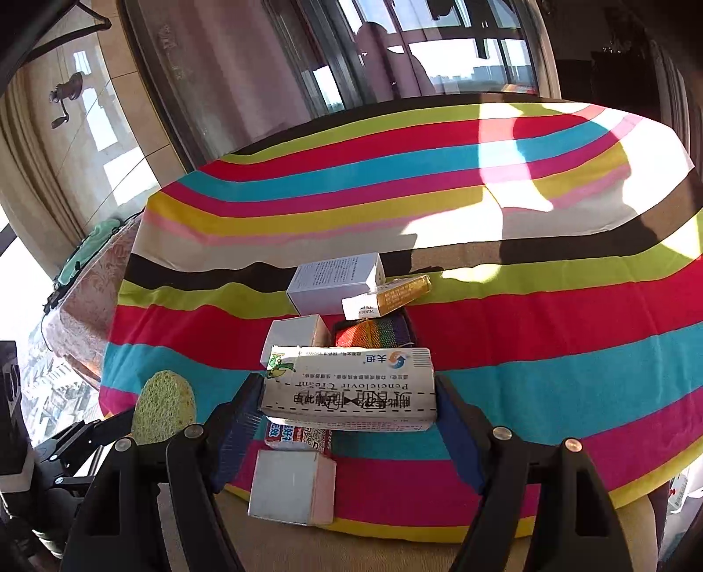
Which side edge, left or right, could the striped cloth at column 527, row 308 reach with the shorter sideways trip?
Right.
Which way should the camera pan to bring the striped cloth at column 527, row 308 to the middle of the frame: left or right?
Right.
